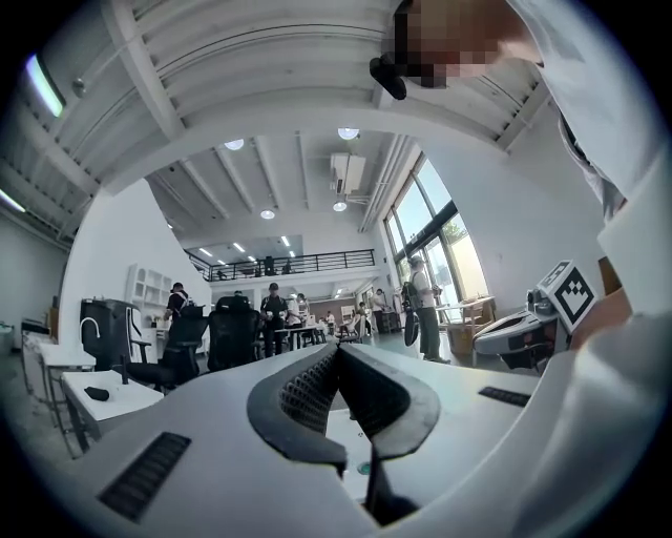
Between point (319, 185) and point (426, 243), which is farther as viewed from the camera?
point (319, 185)

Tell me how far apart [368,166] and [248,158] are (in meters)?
4.431

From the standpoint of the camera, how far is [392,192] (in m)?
5.166

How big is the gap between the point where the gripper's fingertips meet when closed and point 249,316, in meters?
1.694

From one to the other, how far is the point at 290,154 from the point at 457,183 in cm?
525.2

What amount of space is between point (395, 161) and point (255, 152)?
4.733 metres

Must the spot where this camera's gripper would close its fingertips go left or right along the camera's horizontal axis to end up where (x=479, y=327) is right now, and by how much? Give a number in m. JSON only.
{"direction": "right", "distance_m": 1.833}

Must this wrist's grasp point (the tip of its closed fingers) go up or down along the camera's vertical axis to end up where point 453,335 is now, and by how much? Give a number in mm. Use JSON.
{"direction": "down", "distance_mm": 1082}

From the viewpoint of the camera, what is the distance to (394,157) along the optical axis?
4.119 meters

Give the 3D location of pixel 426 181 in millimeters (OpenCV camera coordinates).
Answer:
(2549, -2418, 3796)

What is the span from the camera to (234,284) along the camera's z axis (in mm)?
6075

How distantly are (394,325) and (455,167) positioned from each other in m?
5.310

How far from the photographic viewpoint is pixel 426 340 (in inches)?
86.10

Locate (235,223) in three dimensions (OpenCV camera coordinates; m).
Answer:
(-4.986, -2.178, 6.979)

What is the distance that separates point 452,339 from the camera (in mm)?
2176

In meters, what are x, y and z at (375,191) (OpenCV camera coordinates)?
(1.437, -2.768, 5.417)

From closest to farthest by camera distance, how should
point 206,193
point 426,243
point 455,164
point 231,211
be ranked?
point 455,164, point 426,243, point 206,193, point 231,211

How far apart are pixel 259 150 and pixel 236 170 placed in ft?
4.810

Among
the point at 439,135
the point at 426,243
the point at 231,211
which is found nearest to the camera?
the point at 439,135

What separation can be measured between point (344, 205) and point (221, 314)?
5.896 m

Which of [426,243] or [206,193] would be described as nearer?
[426,243]

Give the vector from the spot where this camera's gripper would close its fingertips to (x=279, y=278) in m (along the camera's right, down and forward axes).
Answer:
(-2.365, 0.446, 6.305)

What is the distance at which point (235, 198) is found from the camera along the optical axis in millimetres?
6139

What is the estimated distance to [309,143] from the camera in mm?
4480

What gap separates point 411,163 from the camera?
4.011m

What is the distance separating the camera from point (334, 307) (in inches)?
281.86

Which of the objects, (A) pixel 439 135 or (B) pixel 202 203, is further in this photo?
(B) pixel 202 203
